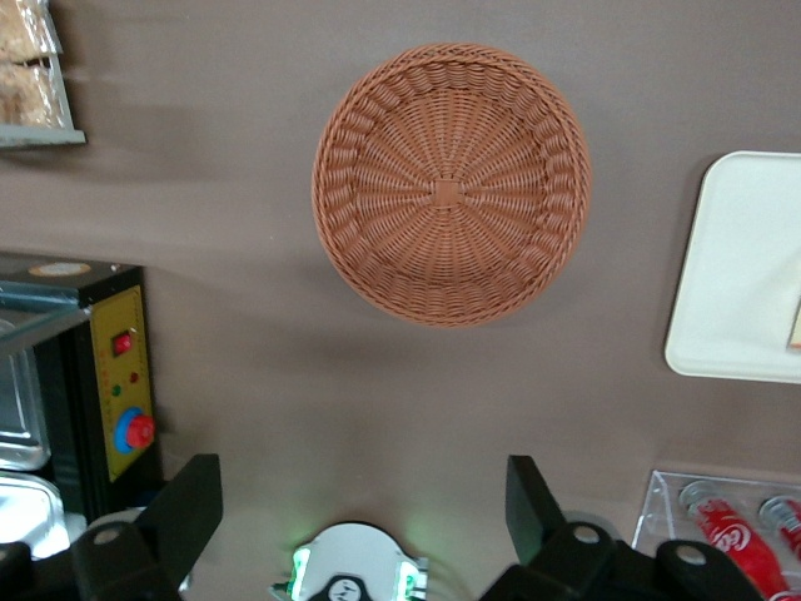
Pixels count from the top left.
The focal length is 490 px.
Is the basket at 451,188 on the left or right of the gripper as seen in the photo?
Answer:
right
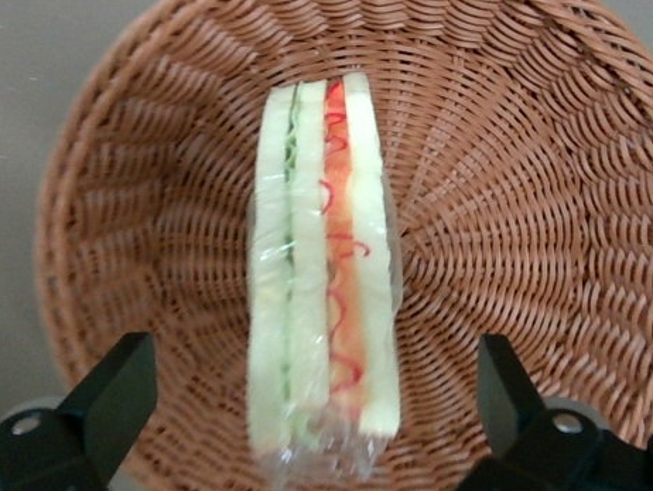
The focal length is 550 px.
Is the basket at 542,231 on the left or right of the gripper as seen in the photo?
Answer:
right
